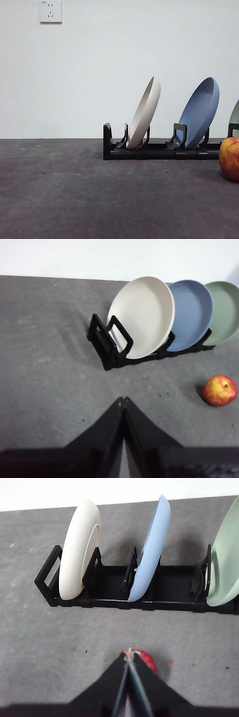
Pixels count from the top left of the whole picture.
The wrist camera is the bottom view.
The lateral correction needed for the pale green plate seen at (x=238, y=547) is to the right.
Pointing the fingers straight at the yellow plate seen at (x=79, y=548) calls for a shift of 3.3 inches to the left and 0.7 inches up.
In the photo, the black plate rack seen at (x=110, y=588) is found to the left of the gripper.
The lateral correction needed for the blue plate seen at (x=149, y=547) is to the right.
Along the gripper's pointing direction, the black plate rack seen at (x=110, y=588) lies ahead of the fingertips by 16.5 inches.
